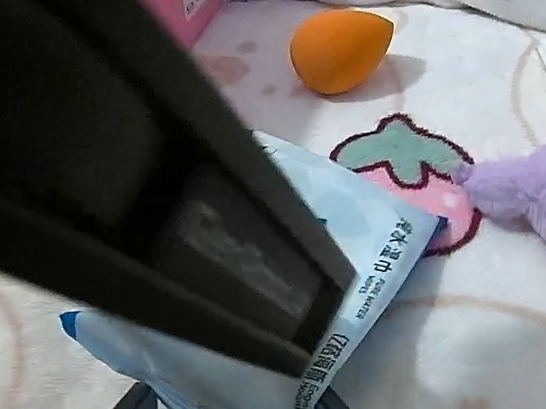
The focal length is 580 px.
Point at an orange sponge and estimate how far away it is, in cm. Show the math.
Pixel: (337, 45)
Edges: (292, 35), (378, 64)
Size in the image = √((378 − 292)² + (64 − 35)²) = 91 px
Real size ≈ 4.3 cm
Distance = focal length × real size / size in the image = 580 × 4.3 / 91 = 27.4 cm
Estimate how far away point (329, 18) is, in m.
0.255
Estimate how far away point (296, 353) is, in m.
0.092
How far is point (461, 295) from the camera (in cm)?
18.6
